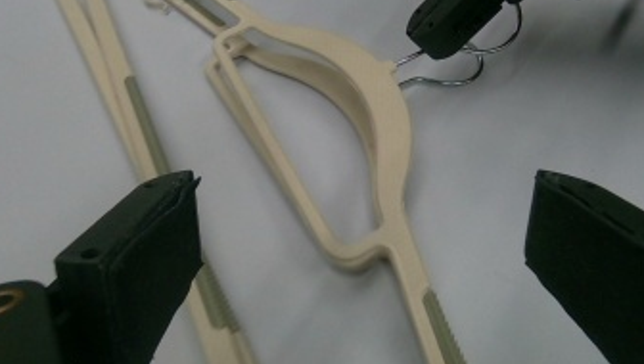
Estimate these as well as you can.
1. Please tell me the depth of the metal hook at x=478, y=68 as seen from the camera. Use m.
0.250m
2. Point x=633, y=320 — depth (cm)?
7.1cm
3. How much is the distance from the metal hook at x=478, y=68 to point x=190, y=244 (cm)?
21.7cm
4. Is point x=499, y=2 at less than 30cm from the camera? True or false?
true
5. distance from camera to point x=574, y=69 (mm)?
249mm
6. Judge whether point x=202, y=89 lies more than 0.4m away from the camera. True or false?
false
